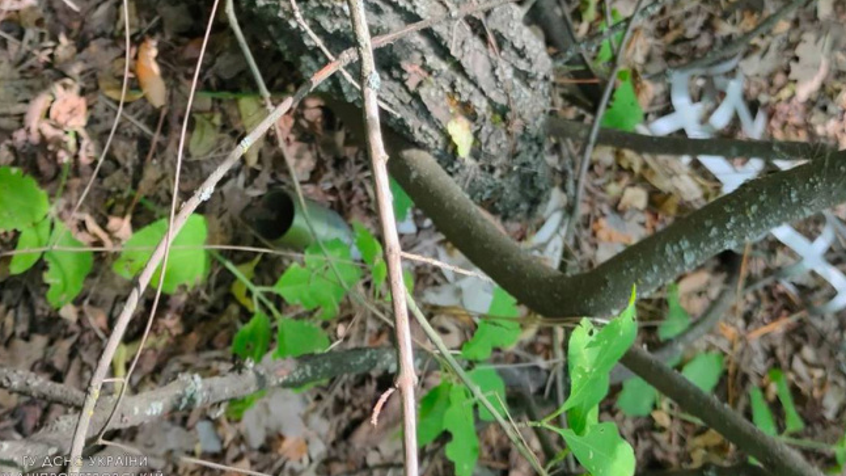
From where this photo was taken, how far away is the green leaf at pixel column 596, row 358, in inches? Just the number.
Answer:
18.3
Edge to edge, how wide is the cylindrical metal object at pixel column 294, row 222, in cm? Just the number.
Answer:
4.7
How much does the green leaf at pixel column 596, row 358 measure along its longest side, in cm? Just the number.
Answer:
8.0
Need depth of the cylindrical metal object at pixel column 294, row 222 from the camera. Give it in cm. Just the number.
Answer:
72.1
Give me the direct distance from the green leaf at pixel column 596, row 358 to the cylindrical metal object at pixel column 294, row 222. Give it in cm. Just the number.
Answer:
33.3
